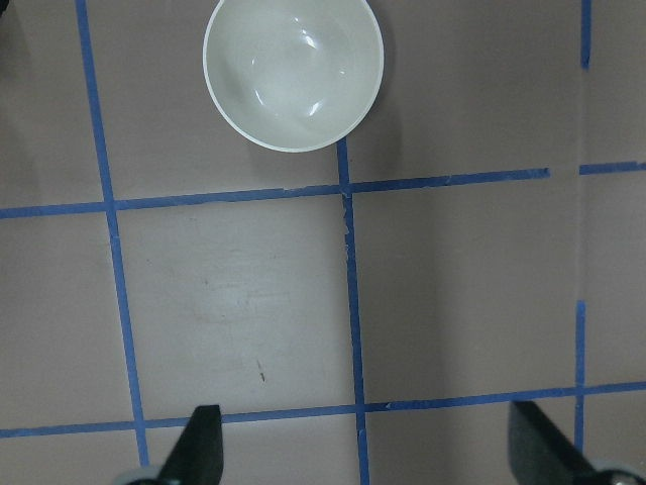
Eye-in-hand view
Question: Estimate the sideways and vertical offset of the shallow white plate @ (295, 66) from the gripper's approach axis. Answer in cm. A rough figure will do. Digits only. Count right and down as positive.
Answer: [-4, -20]

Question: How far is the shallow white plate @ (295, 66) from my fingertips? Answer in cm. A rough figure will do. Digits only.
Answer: 38

